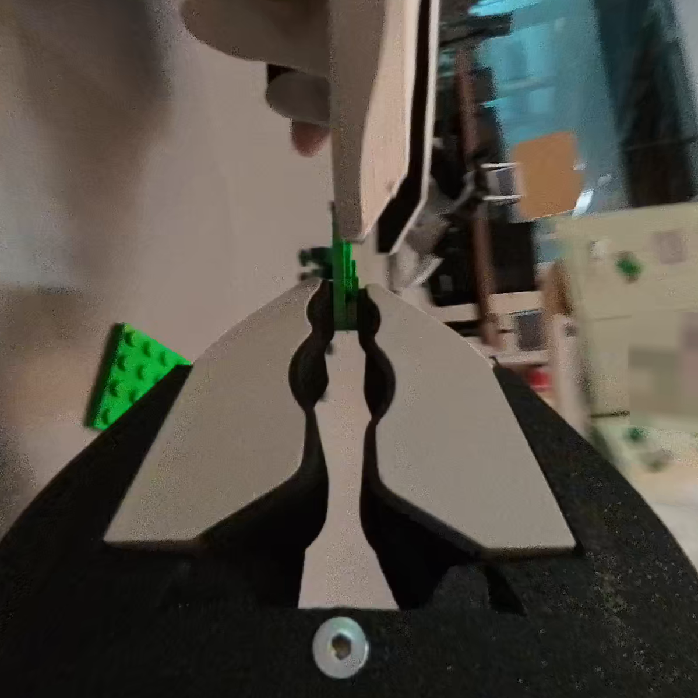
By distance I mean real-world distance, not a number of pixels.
The spot at pixel x=42, y=316 is how far from the spot at pixel x=32, y=150?
Looks like 1.7 inches.

Estimate the camera's range to the spot at pixel x=32, y=150.
4.7 inches, roughly.

Does the spot at pixel x=78, y=434 appear closer to the camera than the spot at pixel x=159, y=478 in this picture?
No.

Camera-to-spot at pixel x=603, y=372 range?
Close to 16.2 inches.

